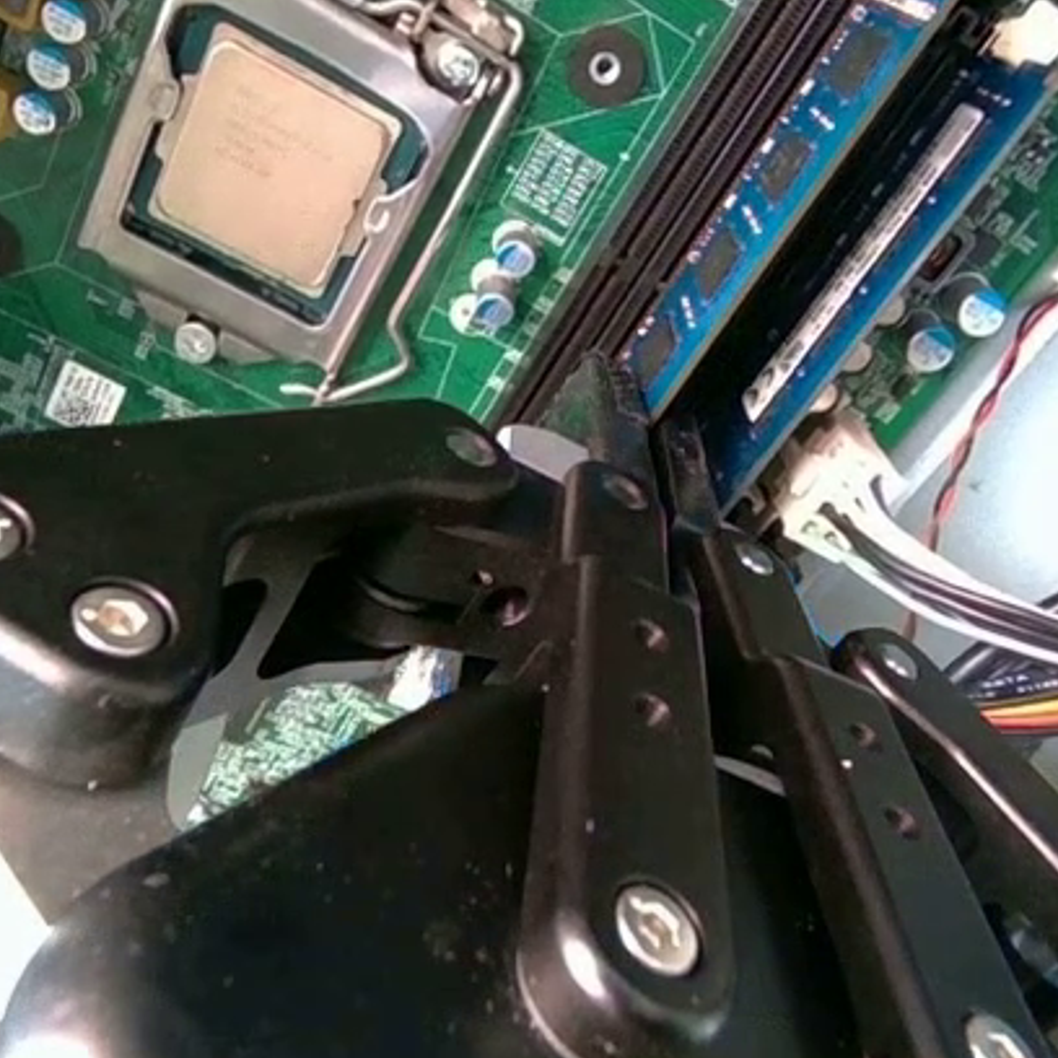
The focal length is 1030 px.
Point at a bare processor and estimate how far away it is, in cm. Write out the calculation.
Pixel: (270, 149)
Opposite edges: (176, 112), (357, 214)
Span in pixels = sqrt((357 - 176)**2 + (214 - 112)**2) = 208 px
Real span ~ 3.0 cm
Distance from the camera = focal length * real span / span in pixels = 1030 * 3.0 / 208 = 14.9 cm
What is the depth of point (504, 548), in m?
0.111
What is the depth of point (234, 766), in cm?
22.7
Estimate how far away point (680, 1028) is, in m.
0.062
